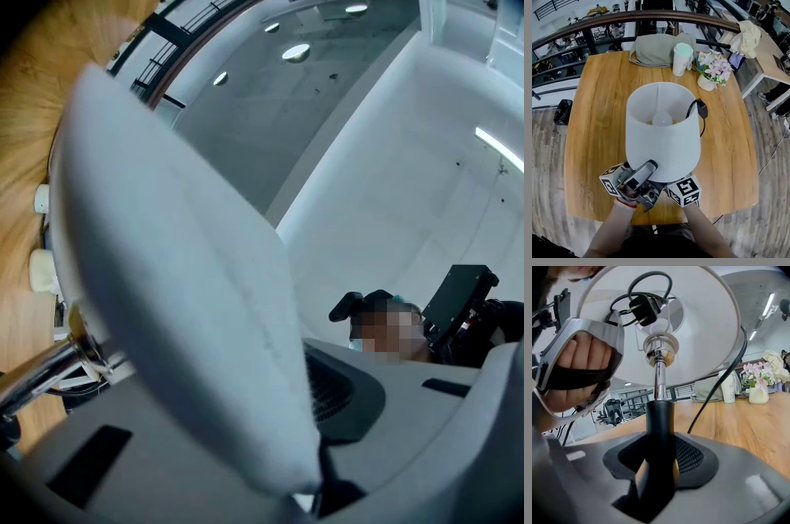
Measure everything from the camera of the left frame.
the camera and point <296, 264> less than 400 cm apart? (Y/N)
Y
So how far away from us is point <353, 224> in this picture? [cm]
201.3 cm
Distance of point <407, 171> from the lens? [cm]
145.0 cm
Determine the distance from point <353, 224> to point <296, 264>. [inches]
42.6 in
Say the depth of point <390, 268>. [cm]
172.9 cm
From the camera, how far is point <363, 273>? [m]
1.955 m
